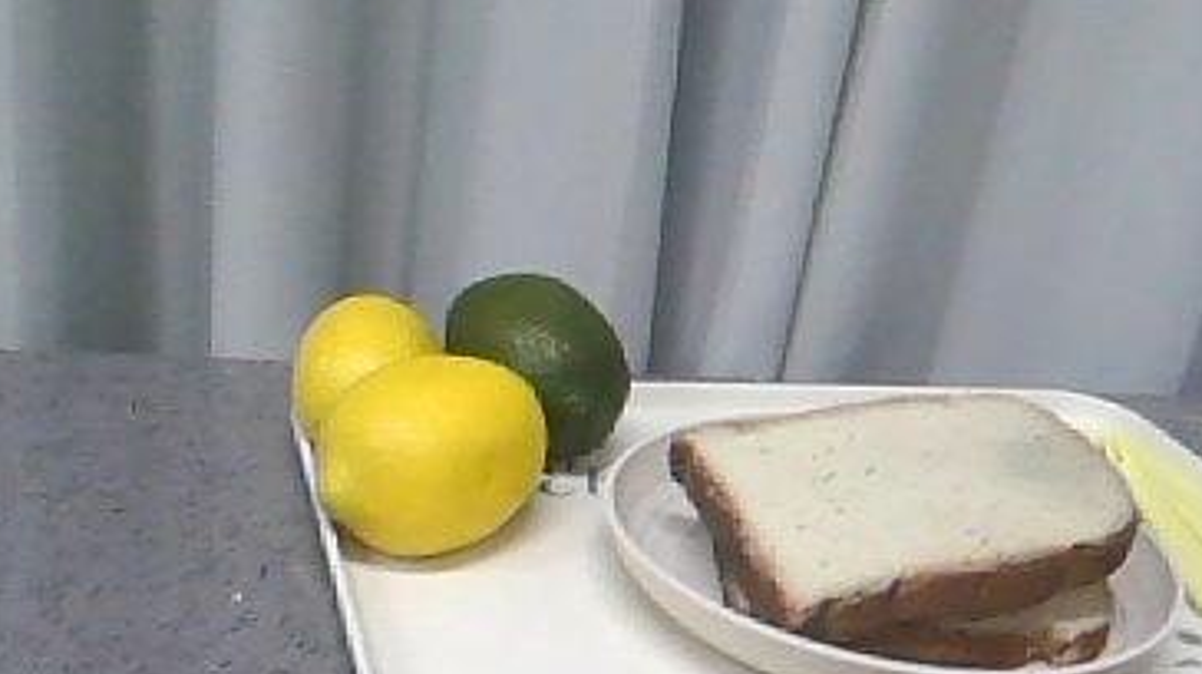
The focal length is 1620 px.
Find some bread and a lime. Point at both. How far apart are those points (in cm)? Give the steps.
Bread: pixel (866, 520), depth ~ 50.8 cm
Lime: pixel (530, 322), depth ~ 59.3 cm
Gap in the image plane ~ 13.8 cm
Depth gap = 59.3 - 50.8 = 8.5 cm
Total distance = sqrt(gap in the image plane**2 + depth gap**2) = sqrt(13.8**2 + 8.5**2) = 16.2 cm
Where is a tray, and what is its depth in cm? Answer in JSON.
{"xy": [513, 659], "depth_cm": 48.7}
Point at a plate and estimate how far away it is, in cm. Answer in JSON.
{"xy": [747, 642], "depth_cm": 48.1}
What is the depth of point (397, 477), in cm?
50.4
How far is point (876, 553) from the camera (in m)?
0.495
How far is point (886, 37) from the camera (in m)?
0.701
